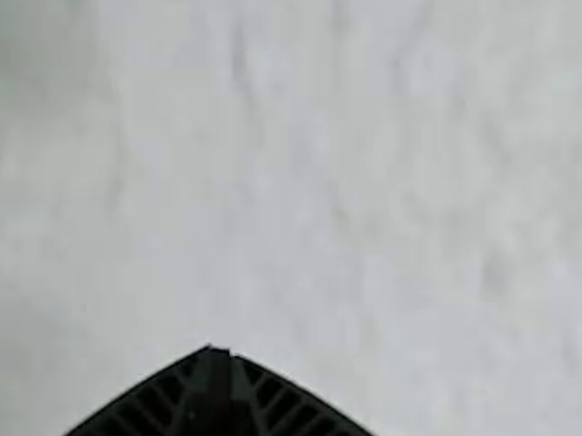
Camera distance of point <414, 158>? Its depth is about 0.175 meters.
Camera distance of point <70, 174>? Its depth is about 0.173 meters.
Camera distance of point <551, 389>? Its depth is about 0.199 meters.
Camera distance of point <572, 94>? Its depth is about 0.171 meters.
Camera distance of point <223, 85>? Its depth is about 0.167 meters.
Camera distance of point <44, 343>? Its depth is about 0.187 meters.
